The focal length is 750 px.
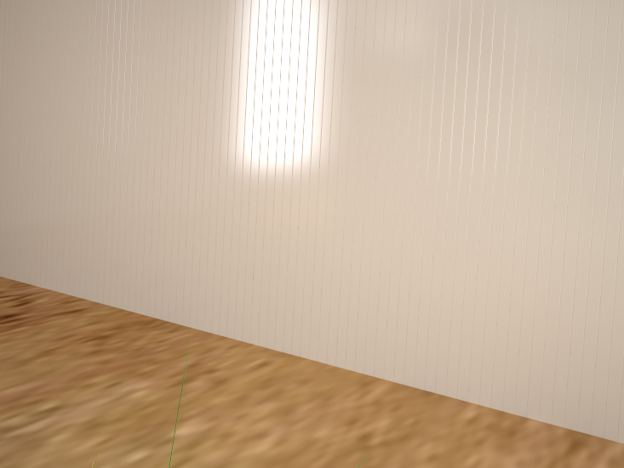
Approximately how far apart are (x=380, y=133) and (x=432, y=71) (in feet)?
1.21

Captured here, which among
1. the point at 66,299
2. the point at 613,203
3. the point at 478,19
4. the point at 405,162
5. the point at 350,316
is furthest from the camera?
the point at 66,299

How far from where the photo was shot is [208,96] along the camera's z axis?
3888 mm

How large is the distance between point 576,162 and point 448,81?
64cm

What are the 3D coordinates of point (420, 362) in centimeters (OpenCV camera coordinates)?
(48, 56, 340)

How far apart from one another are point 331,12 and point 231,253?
1332 millimetres

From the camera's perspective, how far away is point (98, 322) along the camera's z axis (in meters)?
4.15

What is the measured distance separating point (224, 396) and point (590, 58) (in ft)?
6.62

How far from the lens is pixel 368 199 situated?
3.45 metres

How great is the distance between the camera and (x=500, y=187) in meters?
3.10

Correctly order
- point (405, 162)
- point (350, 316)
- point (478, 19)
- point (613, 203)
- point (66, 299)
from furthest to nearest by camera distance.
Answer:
1. point (66, 299)
2. point (350, 316)
3. point (405, 162)
4. point (478, 19)
5. point (613, 203)

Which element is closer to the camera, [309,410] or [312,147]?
[309,410]

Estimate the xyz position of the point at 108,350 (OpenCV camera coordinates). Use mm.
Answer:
(-969, 547, 3730)

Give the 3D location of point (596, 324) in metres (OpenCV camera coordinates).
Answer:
(1.11, 0.35, 2.96)

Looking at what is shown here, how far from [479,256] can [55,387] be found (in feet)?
6.05

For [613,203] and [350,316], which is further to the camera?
[350,316]

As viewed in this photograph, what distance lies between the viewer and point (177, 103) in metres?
4.01

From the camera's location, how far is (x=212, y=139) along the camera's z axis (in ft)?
12.8

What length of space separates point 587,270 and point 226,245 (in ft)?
5.94

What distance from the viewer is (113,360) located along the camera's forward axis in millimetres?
3599

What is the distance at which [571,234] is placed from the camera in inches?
117

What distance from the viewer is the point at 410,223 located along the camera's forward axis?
11.0 feet

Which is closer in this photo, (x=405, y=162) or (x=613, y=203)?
(x=613, y=203)
